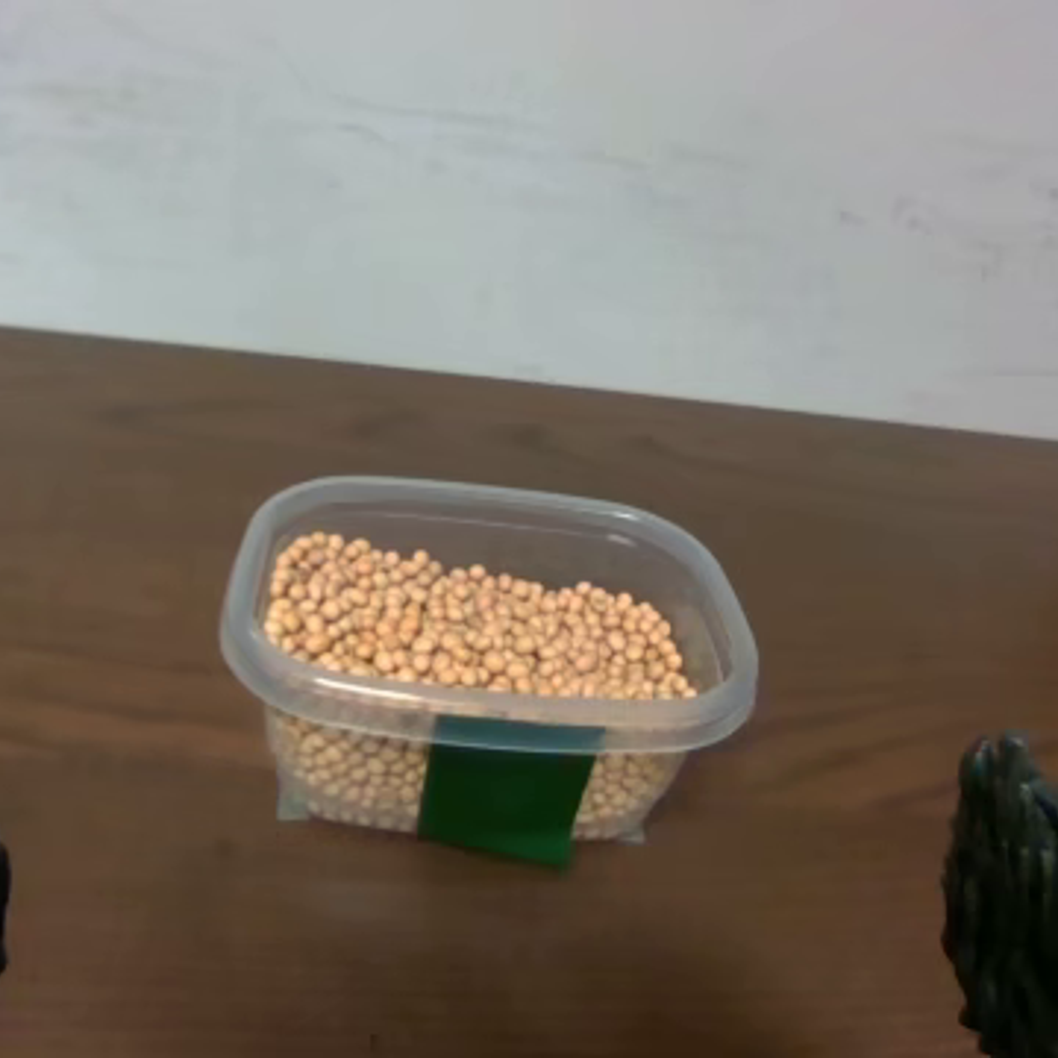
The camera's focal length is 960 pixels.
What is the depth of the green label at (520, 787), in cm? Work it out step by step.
Actual span ≈ 4.5 cm
Opposite edges: (426, 770), (580, 798)
Span in the image = √((580 - 426)² + (798 - 770)²) = 157 px
Distance from the camera = focal length × actual span / span in the image = 960 × 4.5 / 157 = 27.5 cm
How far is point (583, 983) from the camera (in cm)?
26.2
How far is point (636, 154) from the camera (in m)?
0.550
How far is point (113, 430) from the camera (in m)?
0.496
